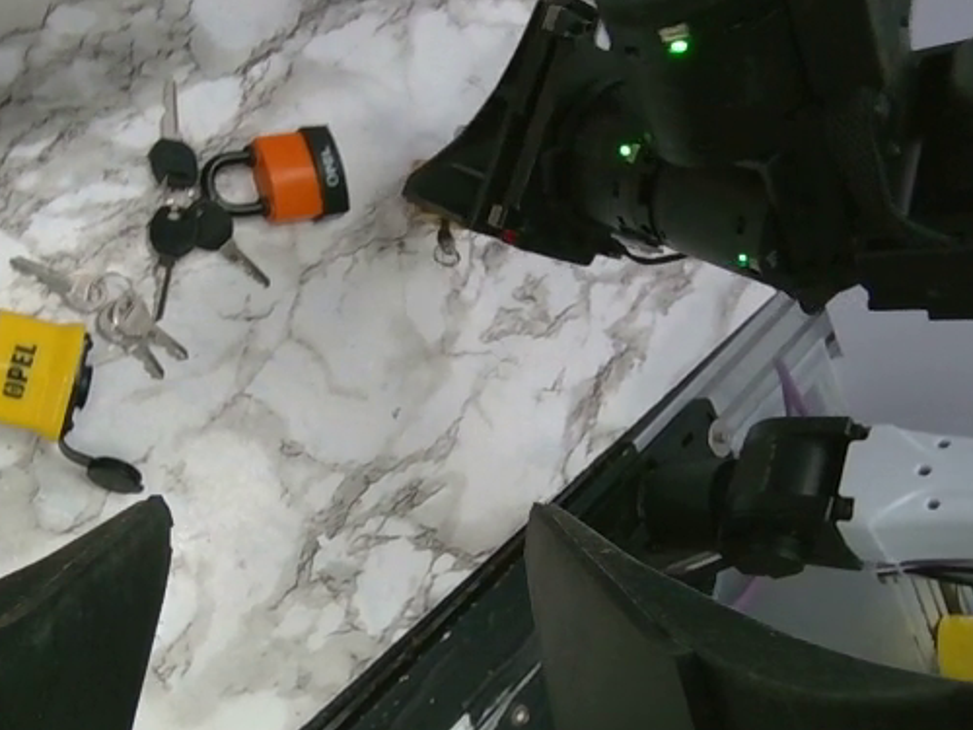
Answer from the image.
Q1. The padlock at column 32, row 386, left or right of the fingertips, and how much (cm)? Say it as you would aloud.
A1. Left: thirteen centimetres

Q2. how far is the key at column 213, row 236 off the gripper centerline, left or right (cm)? Say it as you would aloud.
A2. Left: seven centimetres

Q3. Along the gripper's pointing direction, would the key at column 213, row 236 lie beyond a 50 centimetres advance? Write 1 for yes and 0 for no.
A3. 0

Q4. How far away along the pointing direction is the padlock at column 32, row 386 from the gripper fingertips (cm)? Say it as you would aloud.
A4. Twelve centimetres

